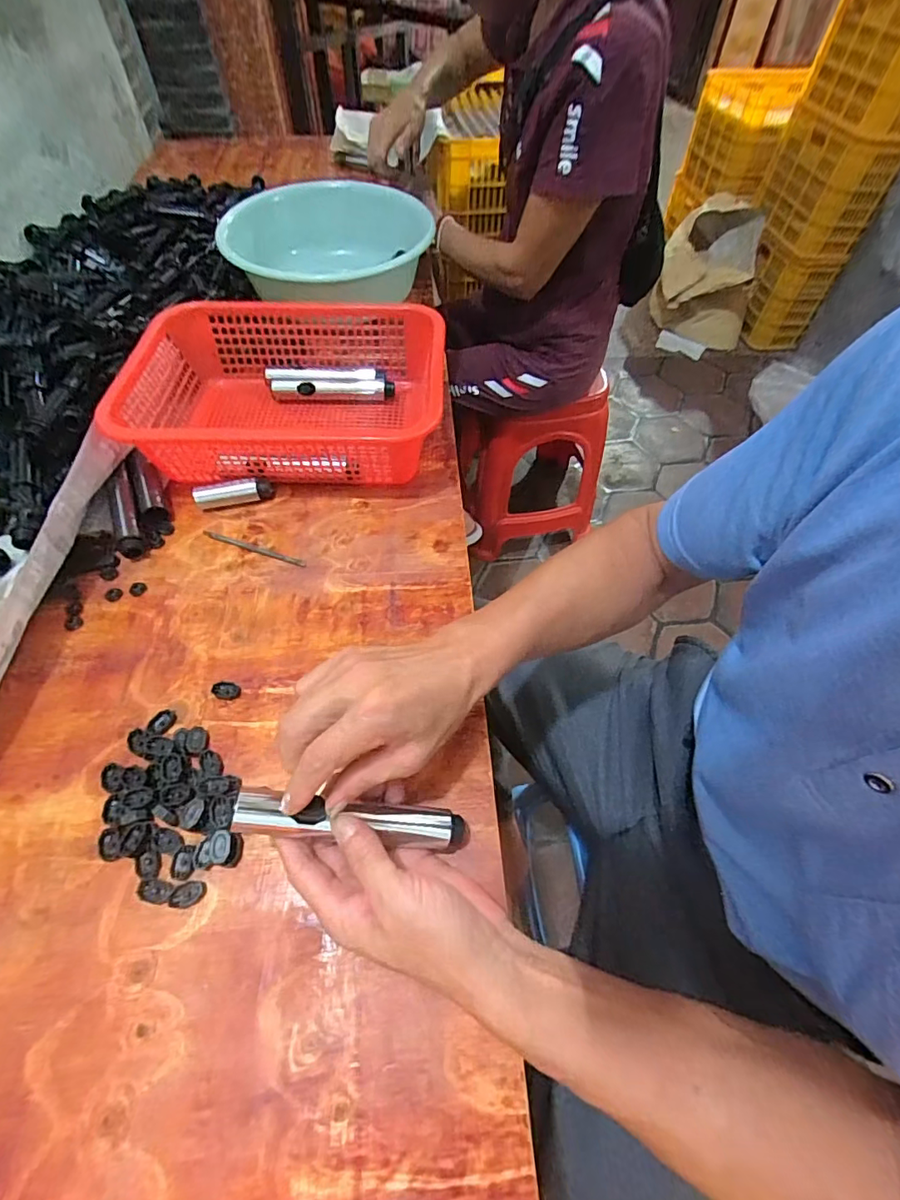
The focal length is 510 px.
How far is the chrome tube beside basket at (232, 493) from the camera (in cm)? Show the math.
Endpoints: (194, 501), (274, 486)
True size ≈ 8.8 cm
Size in pixels = √((274 − 194)² + (501 − 486)²) = 81 px
Depth = focal length × true size ÷ size in pixels = 510 × 8.8 ÷ 81 = 55.4 cm
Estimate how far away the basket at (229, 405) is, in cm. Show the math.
Endpoints: (98, 403), (445, 403)
True size ≈ 39.6 cm
Size in pixels = 445 − 98 = 347 px
Depth = focal length × true size ÷ size in pixels = 510 × 39.6 ÷ 347 = 58.2 cm
